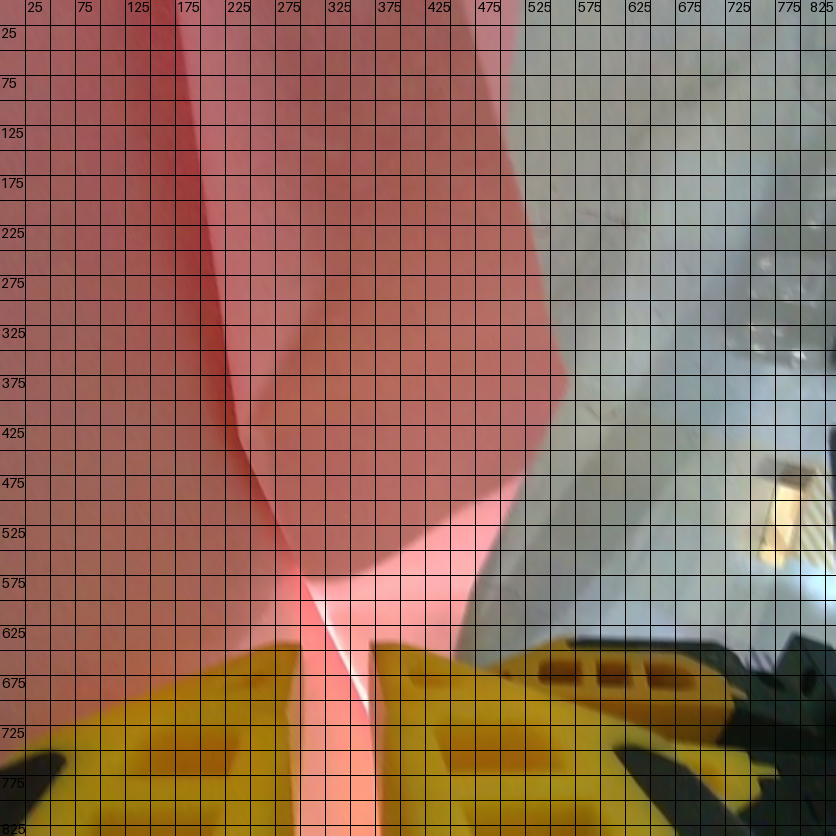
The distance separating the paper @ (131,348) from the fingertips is 2 in.
